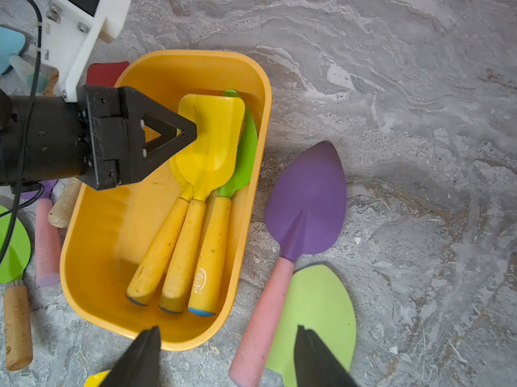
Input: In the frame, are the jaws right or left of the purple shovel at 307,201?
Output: Left
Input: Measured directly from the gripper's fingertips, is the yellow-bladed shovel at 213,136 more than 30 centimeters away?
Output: No
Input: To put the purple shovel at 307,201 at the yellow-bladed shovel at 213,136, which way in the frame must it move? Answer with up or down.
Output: Up
